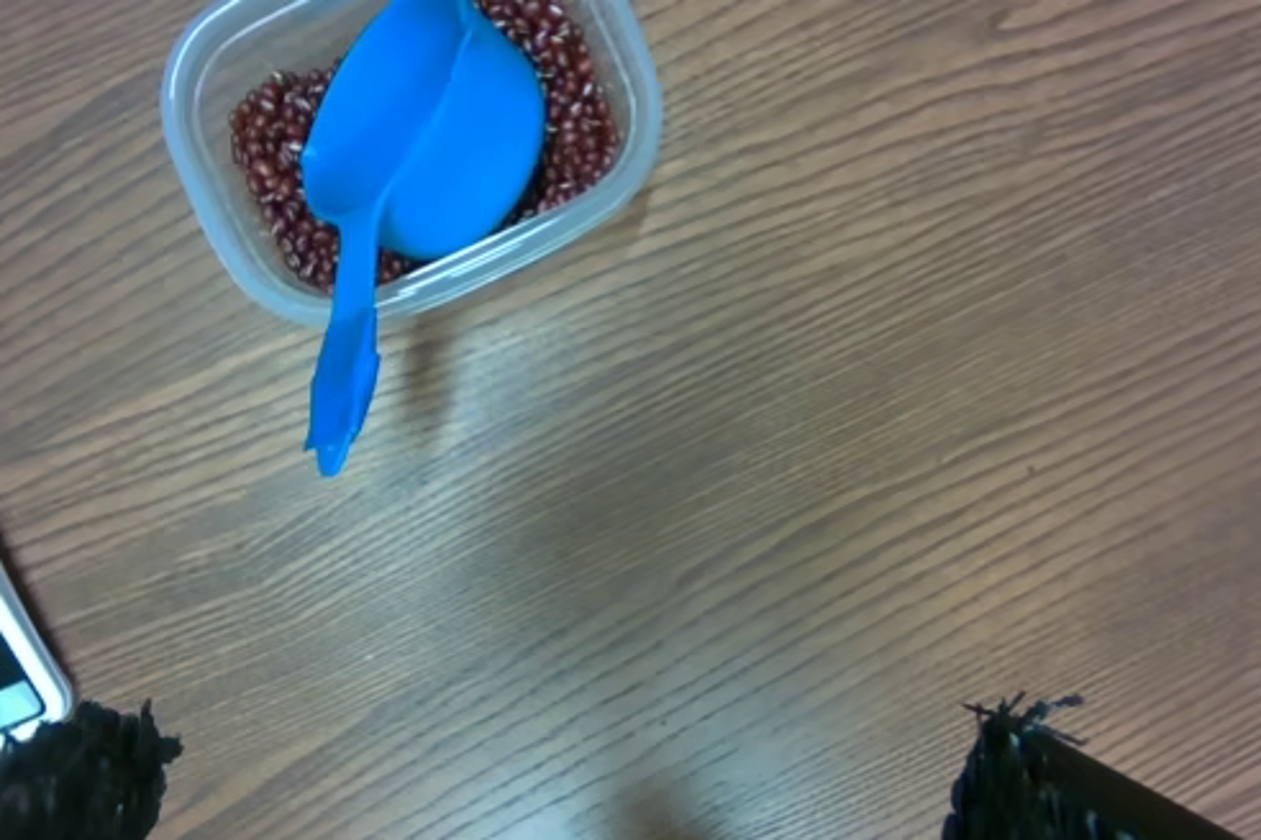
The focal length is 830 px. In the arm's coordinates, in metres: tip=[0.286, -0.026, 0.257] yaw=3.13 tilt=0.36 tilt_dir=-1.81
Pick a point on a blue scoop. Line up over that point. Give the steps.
Blue scoop: at (429, 129)
Spot straight below the gripper: (518, 486)
Gap right in the picture ~ -0.029 m
Gap up in the picture ~ 0.121 m
Picture right, in the arm's axes = (cos(yaw), sin(yaw)) = (cos(3.13), sin(3.13)) = (-1.000, 0.012)
Picture up, in the arm's axes = (-sin(yaw), cos(yaw)) = (-0.012, -1.000)
Move = gap right * picture right + gap up * picture up = -0.029 * (-1.000, 0.012) + 0.121 * (-0.012, -1.000) = (0.028, -0.121) m
Goal = tip + move = (0.286, -0.026) + (0.028, -0.121) = (0.314, -0.147) m
Length of the move = sqrt(0.028**2 + (-0.121)**2) = 0.124 m
Lined up before moving (within 0.02 m)? 0.124 >= 0.02, so no
